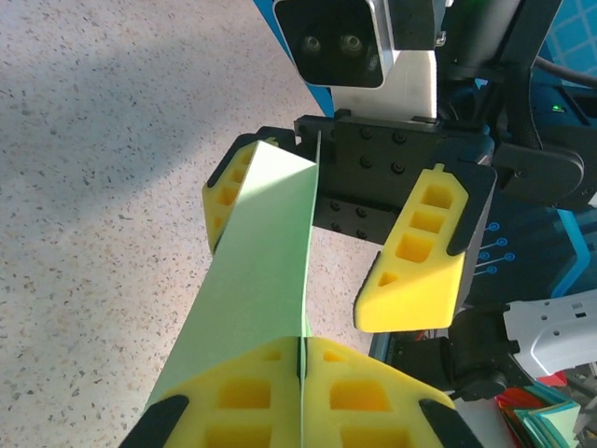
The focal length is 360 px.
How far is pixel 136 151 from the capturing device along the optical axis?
27.8cm

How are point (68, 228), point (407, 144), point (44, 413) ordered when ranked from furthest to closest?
point (68, 228) → point (44, 413) → point (407, 144)

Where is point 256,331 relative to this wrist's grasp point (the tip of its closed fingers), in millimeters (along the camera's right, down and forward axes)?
(-13, -4, 9)

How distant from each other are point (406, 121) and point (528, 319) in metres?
0.293

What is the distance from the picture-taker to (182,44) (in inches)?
14.31

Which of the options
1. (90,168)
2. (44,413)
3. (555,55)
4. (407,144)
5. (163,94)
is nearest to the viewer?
(407,144)

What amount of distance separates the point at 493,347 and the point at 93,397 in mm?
356

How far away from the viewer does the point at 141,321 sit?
23.6cm

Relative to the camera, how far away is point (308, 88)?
557 mm

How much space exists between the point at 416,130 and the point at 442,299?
7.4 cm

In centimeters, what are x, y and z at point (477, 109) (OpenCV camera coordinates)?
(11.0, -7.0, 22.1)

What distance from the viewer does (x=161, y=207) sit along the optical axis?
27.8 cm

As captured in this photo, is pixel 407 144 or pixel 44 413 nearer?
pixel 407 144

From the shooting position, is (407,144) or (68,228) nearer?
(407,144)

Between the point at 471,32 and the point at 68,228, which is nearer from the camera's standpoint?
the point at 471,32

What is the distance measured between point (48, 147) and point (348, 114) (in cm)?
18.9

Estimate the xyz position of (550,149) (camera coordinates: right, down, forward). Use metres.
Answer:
(0.143, -0.042, 0.203)

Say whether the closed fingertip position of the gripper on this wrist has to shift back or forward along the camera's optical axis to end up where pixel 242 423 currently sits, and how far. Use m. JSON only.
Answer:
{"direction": "back", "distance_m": 0.038}

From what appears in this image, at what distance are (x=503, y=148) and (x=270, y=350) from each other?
0.186 meters

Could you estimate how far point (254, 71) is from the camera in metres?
0.451

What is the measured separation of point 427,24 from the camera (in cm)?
13.2

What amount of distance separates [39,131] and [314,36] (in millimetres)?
191

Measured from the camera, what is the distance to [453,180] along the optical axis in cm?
13.4

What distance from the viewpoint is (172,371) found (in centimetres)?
9.8

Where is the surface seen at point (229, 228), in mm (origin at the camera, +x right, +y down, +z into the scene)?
(-25, 2, 133)

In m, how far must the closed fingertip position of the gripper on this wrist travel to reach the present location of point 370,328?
0.039

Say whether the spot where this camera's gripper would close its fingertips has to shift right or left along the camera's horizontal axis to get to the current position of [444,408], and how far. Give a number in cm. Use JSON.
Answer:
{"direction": "right", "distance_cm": 2.2}
